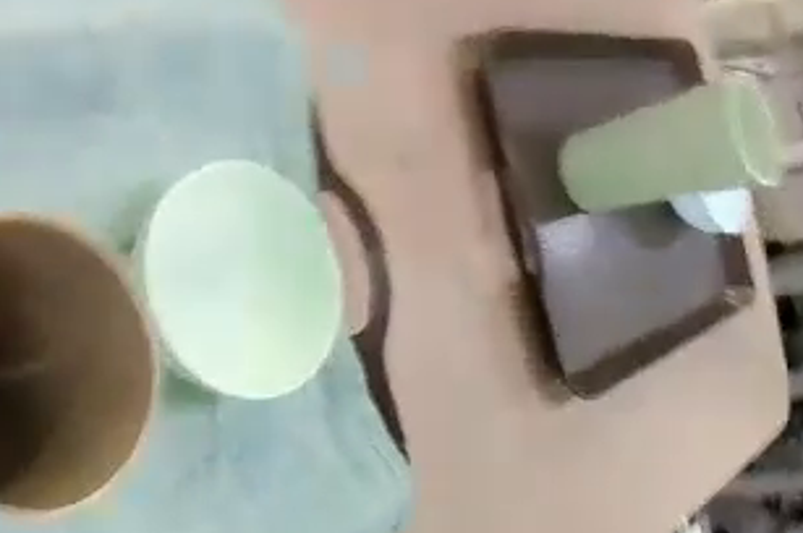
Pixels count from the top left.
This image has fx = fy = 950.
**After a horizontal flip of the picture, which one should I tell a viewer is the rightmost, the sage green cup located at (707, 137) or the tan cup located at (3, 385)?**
The tan cup

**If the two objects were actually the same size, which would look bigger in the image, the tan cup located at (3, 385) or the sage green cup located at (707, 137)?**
The tan cup

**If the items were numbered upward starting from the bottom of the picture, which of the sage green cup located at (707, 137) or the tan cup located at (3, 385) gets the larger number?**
The sage green cup

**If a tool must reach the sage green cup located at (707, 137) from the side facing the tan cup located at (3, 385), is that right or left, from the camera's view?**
Left

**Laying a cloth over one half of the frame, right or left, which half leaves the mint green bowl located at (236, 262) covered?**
Left

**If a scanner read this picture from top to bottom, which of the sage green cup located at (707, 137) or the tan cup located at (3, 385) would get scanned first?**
The sage green cup

